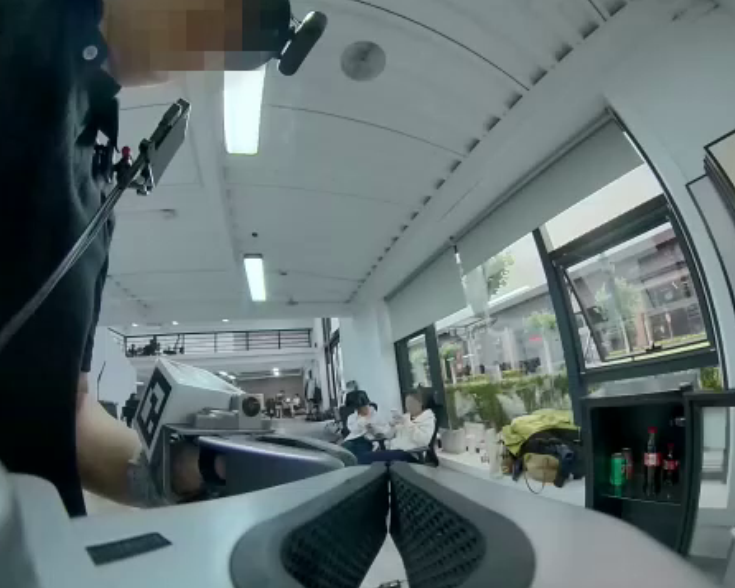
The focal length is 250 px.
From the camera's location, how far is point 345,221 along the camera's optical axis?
2.65 meters

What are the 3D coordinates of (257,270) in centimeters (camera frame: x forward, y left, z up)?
(260.8, 117.2, 26.8)

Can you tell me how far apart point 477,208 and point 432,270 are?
927 millimetres

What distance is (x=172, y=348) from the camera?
4.12m

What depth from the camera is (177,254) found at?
2.53 m

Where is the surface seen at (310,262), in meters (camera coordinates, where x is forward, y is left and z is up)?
(3.319, 0.753, 0.423)

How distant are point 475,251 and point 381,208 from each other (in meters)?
1.01

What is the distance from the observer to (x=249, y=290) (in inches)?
121.38

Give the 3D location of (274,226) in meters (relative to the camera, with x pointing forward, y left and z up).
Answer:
(2.542, 0.962, 0.715)

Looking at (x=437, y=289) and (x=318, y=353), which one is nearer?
(x=437, y=289)

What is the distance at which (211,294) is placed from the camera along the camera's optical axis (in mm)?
3483

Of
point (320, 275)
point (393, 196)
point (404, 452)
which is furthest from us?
point (320, 275)

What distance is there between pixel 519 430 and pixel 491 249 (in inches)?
58.73

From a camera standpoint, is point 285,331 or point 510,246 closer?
point 510,246

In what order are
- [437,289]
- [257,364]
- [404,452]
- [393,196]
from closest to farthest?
[404,452]
[393,196]
[437,289]
[257,364]

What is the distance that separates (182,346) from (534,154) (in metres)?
5.81

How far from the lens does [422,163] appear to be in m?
2.01

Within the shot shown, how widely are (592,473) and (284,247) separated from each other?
3.20 m

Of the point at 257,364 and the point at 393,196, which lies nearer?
the point at 393,196

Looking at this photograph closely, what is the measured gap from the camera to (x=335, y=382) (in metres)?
4.27

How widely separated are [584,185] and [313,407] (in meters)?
4.75

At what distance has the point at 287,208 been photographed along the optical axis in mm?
2336

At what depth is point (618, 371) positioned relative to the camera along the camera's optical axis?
100.9 centimetres
